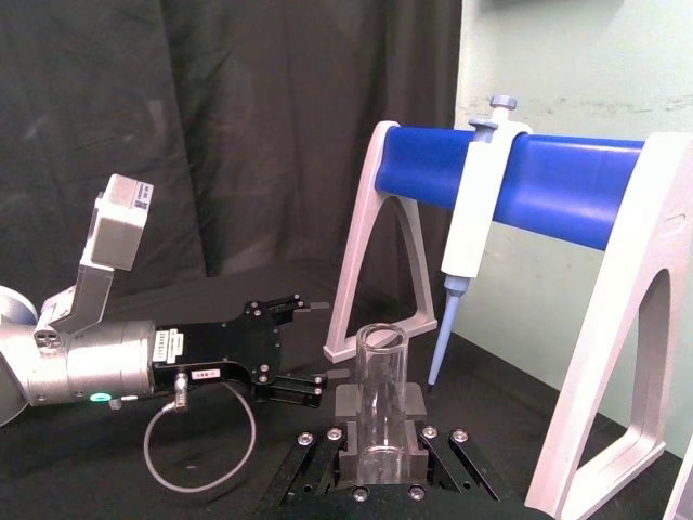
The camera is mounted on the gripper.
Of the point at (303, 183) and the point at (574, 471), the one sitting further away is the point at (303, 183).
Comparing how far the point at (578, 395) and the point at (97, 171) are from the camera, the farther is the point at (97, 171).
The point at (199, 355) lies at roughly 13 inches from the camera.
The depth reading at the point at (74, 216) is 24 inches.
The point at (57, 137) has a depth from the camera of 23 inches.
